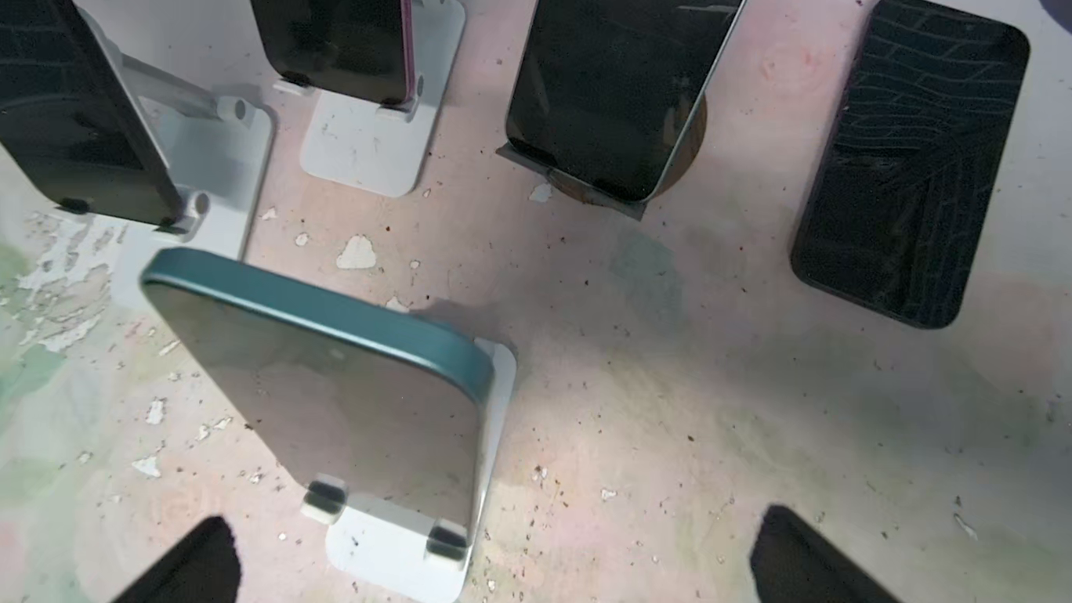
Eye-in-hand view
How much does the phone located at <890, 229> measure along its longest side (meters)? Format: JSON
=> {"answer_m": 0.148}
